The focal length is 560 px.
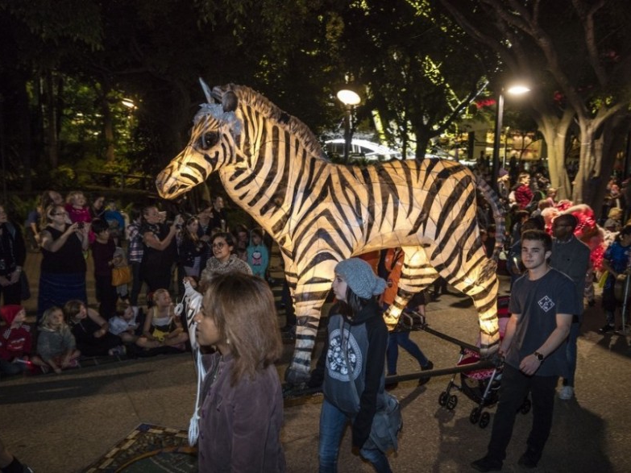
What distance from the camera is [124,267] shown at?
306 inches

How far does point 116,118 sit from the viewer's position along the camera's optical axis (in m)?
32.0

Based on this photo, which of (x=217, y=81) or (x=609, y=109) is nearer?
(x=609, y=109)

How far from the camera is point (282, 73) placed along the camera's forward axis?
13.6 metres

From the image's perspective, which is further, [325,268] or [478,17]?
[478,17]

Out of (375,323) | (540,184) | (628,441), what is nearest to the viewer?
(375,323)

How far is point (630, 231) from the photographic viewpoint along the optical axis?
7829mm

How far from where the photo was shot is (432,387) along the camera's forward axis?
5697 mm

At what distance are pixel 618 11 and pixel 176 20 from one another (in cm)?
906

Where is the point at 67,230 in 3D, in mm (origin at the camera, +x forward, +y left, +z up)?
(6589, 2894, 66)

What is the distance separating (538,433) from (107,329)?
4.80 meters

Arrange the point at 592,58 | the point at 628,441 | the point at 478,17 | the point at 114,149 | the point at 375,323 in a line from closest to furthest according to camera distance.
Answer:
1. the point at 375,323
2. the point at 628,441
3. the point at 592,58
4. the point at 478,17
5. the point at 114,149

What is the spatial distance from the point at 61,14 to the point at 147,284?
4.51 metres

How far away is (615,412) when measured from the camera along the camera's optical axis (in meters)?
5.24

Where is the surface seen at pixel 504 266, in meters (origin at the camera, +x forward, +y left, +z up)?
(11.13, -3.77, -0.60)

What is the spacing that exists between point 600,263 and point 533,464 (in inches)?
208

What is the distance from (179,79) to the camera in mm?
13834

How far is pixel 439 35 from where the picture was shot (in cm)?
1411

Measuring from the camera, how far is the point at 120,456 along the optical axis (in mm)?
4189

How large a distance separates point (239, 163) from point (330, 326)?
6.45 feet

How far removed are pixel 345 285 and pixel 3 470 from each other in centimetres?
254

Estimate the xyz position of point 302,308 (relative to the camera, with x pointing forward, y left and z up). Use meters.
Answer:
(4.75, 0.11, -0.61)

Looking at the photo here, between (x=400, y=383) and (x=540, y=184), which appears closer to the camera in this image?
(x=400, y=383)
